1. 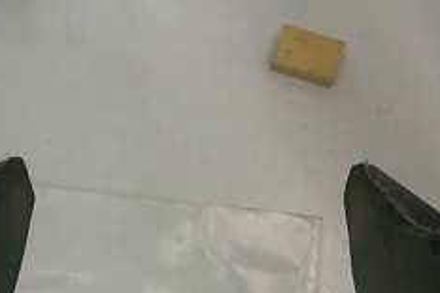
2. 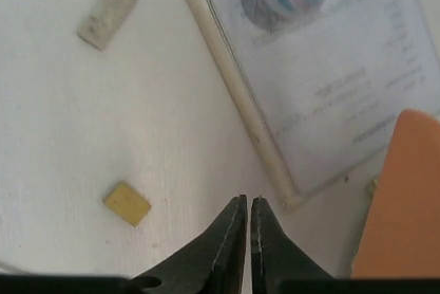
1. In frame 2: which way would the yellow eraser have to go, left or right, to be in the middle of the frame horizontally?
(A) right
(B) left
(A)
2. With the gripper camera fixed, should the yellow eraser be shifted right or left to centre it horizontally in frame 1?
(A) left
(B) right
(A)
